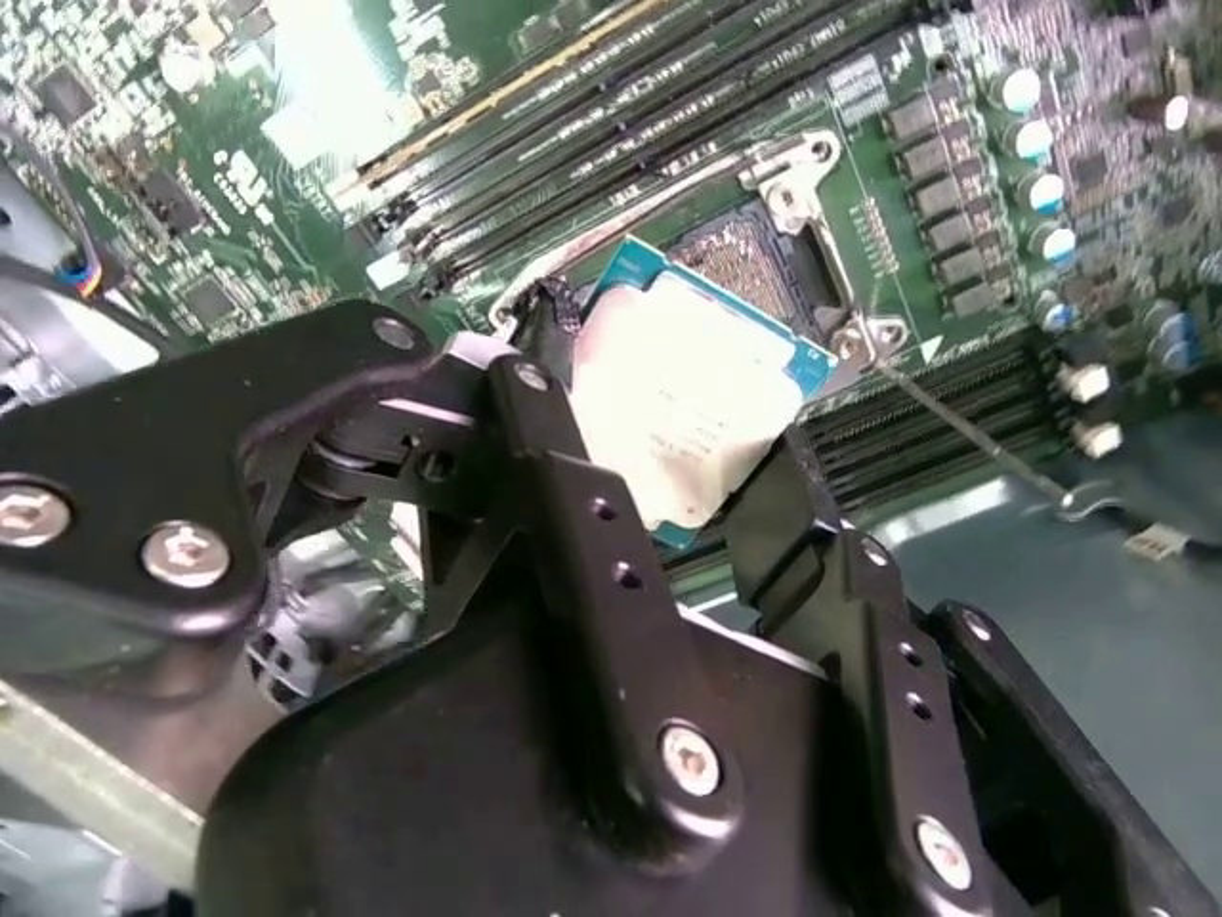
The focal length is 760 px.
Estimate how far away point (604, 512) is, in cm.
9.1
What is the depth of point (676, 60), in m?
0.178
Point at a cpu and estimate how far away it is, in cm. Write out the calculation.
Pixel: (697, 392)
Opposite edges: (575, 342), (763, 456)
Apparent size = sqrt((763 - 575)^2 + (456 - 342)^2) = 220 px
Real size ≈ 4.4 cm
Distance = focal length * real size / apparent size = 760 * 4.4 / 220 = 15.2 cm
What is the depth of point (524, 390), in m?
0.111
